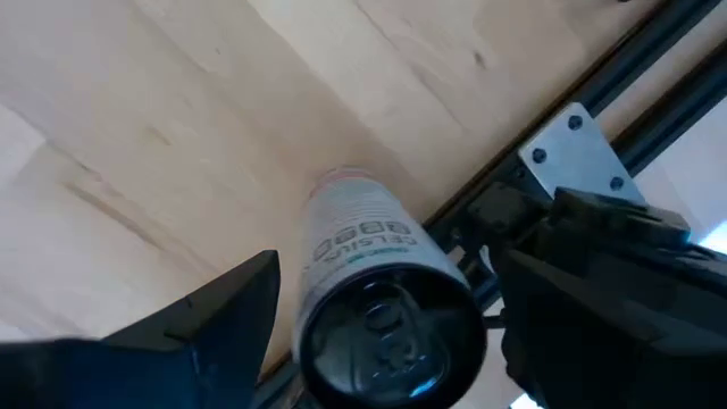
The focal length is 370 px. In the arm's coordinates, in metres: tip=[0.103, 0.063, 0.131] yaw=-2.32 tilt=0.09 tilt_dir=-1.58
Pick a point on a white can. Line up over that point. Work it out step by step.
White can: pixel (381, 301)
Spot straight below the gripper: (397, 266)
Offset right in the image ≈ -0.007 m
Offset up in the image ≈ -0.005 m
Image right, in the arm's axes = (cos(yaw), sin(yaw)) = (cos(-2.32), sin(-2.32)) = (-0.681, -0.732)
Image up, in the arm's axes = (-sin(yaw), cos(yaw)) = (0.732, -0.681)
Move = offset right * image right + offset up * image up = -0.007 * (-0.681, -0.732) + (-0.005) * (0.732, -0.681) = (0.001, 0.009) m
New position = tip + move = (0.103, 0.063) + (0.001, 0.009) = (0.104, 0.072) m
Distance to move = sqrt(0.001^2 + 0.009^2) = 0.009 m
Lined up before moving (within 0.02 m)? 0.009 < 0.02, so yes
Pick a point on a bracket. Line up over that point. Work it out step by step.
Bracket: pixel (568, 153)
Spot straight below the gripper: (397, 266)
Offset right in the image ≈ 0.121 m
Offset up in the image ≈ 0.013 m
Image right, in the arm's axes = (cos(yaw), sin(yaw)) = (cos(-2.32), sin(-2.32)) = (-0.681, -0.732)
Image up, in the arm's axes = (-sin(yaw), cos(yaw)) = (0.732, -0.681)
Move = offset right * image right + offset up * image up = 0.121 * (-0.681, -0.732) + 0.013 * (0.732, -0.681) = (-0.073, -0.097) m
New position = tip + move = (0.103, 0.063) + (-0.073, -0.097) = (0.030, -0.034) m
Distance to move = sqrt((-0.073)^2 + (-0.097)^2) = 0.121 m
Lined up before moving (within 0.02 m)? 0.121 >= 0.02, so no
